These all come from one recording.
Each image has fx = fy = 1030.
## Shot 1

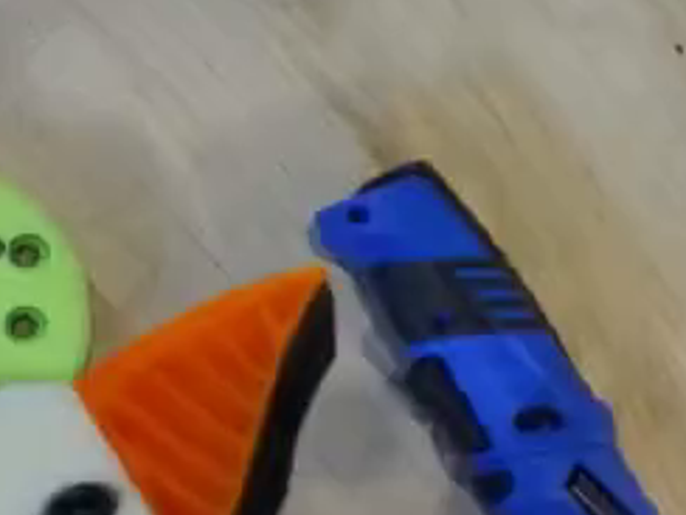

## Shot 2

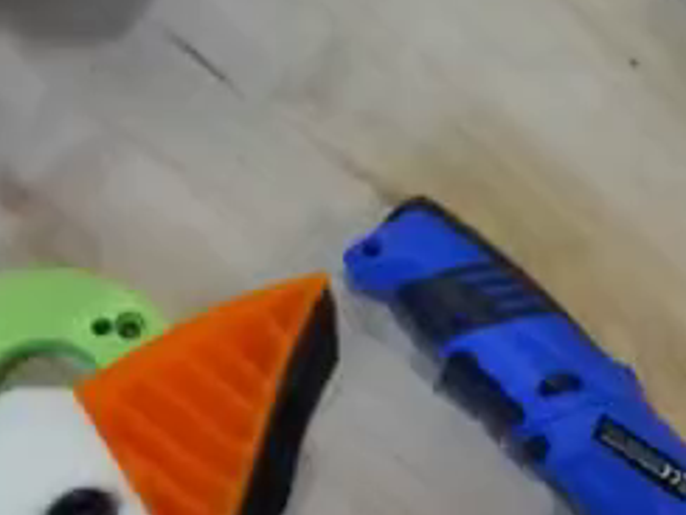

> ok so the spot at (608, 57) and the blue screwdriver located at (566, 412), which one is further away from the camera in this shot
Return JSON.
{"answer": "spot at (608, 57)"}
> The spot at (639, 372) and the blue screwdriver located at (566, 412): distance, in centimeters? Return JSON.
{"answer_cm": 7.2}
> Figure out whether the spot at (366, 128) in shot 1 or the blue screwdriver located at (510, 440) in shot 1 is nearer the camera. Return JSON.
{"answer": "blue screwdriver located at (510, 440) in shot 1"}
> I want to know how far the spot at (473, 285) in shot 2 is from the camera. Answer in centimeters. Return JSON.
{"answer_cm": 37.2}
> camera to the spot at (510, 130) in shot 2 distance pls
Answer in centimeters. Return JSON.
{"answer_cm": 43.7}
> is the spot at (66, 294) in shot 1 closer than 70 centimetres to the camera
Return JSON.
{"answer": true}
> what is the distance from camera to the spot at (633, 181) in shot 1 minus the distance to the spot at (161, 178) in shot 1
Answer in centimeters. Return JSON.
{"answer_cm": 5.7}
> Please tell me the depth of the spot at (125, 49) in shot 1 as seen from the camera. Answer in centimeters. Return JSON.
{"answer_cm": 32.3}
